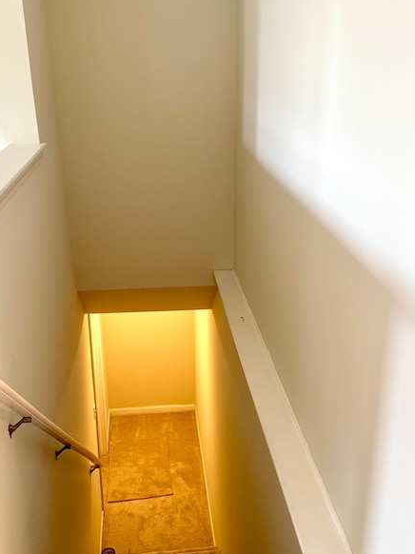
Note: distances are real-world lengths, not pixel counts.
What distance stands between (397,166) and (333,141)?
0.49 meters

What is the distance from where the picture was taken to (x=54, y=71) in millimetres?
3410

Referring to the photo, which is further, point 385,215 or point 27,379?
point 27,379

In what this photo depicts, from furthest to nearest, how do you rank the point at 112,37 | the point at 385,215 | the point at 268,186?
the point at 112,37 → the point at 268,186 → the point at 385,215

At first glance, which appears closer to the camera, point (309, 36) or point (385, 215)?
point (385, 215)

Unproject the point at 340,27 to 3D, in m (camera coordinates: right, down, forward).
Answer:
(0.38, -0.72, 1.73)

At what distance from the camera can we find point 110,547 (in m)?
4.93

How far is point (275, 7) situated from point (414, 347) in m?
1.77

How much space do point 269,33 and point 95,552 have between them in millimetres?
3935

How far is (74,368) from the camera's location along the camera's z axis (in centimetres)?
380

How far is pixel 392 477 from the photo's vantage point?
1461 millimetres

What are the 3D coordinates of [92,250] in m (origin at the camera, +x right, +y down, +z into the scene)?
(-0.79, -0.18, 3.92)

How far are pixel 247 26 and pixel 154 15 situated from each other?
61 centimetres

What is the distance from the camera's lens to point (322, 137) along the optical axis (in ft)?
6.41

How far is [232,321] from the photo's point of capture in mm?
3440

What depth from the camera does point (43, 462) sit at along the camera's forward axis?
2.56 metres

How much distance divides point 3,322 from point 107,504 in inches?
158

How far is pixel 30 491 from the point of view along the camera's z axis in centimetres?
227

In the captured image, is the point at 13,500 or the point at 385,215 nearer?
the point at 385,215

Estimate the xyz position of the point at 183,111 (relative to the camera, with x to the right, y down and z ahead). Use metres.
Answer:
(-0.15, -1.02, 3.62)

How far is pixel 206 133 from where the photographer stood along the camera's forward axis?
3691 millimetres

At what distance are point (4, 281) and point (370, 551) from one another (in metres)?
1.46

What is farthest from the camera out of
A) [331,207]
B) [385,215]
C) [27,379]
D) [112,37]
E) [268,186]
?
[112,37]
